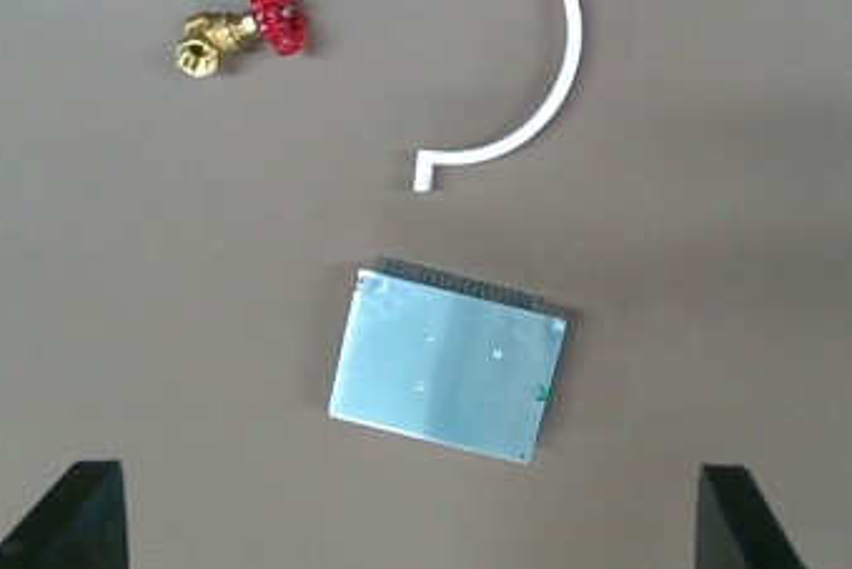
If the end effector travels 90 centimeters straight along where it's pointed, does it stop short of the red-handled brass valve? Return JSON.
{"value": false}
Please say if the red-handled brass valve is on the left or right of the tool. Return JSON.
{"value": "left"}
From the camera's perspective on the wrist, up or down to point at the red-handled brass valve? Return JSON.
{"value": "up"}
